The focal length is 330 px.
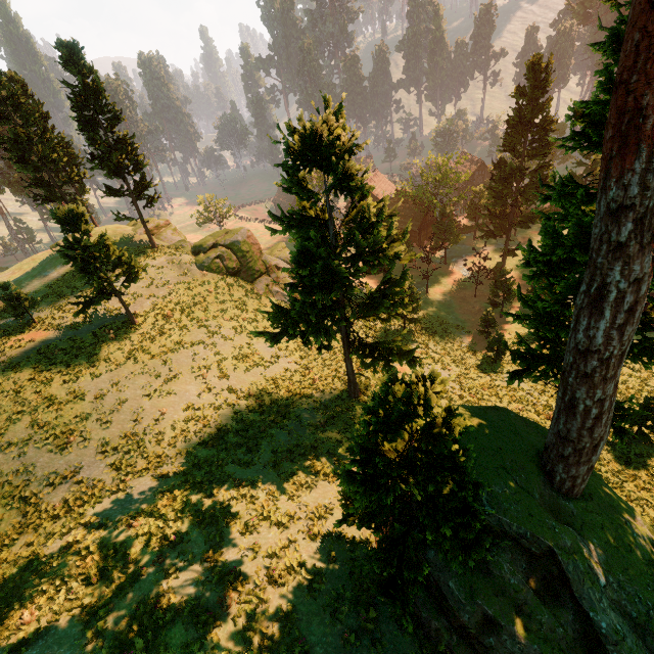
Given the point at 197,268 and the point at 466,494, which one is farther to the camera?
the point at 197,268

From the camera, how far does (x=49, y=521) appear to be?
529 inches

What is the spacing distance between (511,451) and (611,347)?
5508 mm

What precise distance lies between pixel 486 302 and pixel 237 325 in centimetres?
2858

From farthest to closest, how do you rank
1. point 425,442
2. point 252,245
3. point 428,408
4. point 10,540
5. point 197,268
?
point 252,245 > point 197,268 > point 10,540 > point 425,442 > point 428,408

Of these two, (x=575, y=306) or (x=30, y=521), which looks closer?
(x=575, y=306)

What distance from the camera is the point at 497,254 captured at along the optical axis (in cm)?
5053

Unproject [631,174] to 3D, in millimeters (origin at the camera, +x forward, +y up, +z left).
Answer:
(6867, 3208, -6384)

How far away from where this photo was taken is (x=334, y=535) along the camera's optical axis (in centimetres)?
1245

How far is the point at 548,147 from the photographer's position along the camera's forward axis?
117ft

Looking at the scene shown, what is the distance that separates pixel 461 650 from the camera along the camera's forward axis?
9414 mm

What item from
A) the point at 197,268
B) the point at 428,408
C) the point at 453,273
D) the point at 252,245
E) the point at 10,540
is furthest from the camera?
the point at 453,273

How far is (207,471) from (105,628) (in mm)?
6625

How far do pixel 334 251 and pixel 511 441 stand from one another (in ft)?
36.7

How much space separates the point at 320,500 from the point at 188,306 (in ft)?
62.8

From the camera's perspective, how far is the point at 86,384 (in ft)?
63.8

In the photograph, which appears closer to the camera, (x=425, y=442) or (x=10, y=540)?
(x=425, y=442)

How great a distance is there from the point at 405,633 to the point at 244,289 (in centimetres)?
2728

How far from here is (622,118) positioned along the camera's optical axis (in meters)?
6.69

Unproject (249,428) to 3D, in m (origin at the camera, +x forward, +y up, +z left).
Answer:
(19.14, -5.95, 4.52)

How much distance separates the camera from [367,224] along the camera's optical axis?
48.6ft

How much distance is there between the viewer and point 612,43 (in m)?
10.1

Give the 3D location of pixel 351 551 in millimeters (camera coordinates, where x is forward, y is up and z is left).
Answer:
(11789, -8087, -866)
